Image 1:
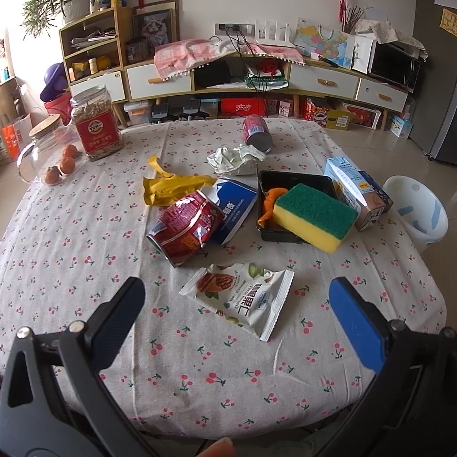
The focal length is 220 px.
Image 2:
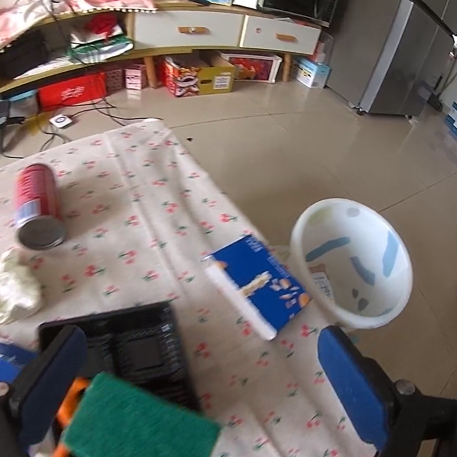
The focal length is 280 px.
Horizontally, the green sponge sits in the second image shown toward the left.
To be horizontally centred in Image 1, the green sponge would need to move left.
